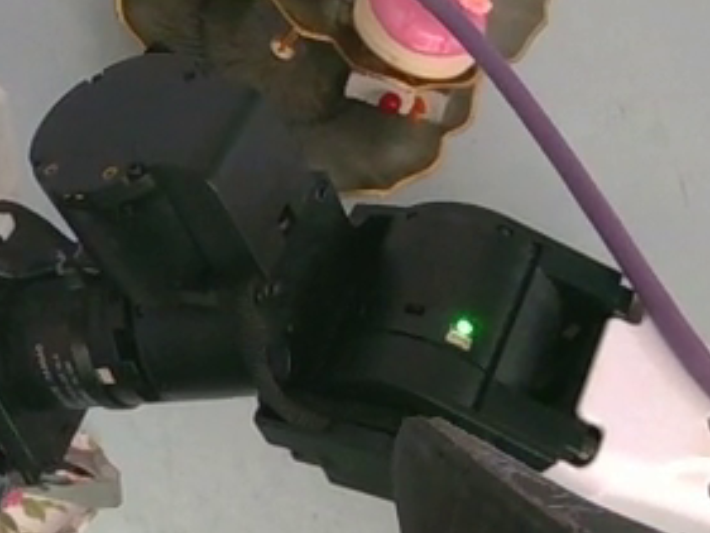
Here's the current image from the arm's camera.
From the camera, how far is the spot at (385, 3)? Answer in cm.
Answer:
58 centimeters
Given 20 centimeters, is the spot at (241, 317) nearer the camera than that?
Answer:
no
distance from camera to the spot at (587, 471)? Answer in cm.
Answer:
31 centimeters
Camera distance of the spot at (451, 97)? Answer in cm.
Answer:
73 centimeters
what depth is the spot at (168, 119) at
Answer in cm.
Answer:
30 centimeters
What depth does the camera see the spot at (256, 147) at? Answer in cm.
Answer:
31 centimeters
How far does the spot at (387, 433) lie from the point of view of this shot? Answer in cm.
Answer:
31 centimeters
